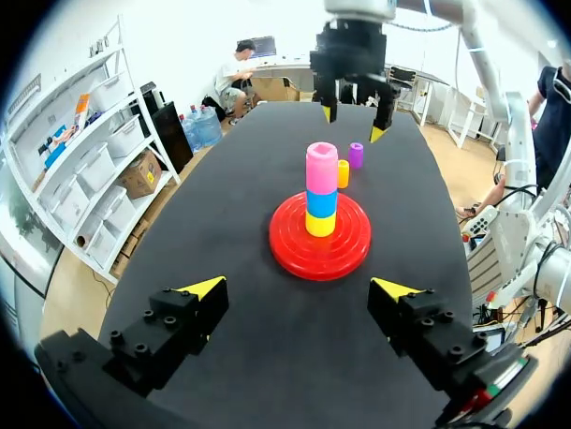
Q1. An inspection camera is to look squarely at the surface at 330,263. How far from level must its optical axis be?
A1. 85 deg

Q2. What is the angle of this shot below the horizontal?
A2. 50 deg

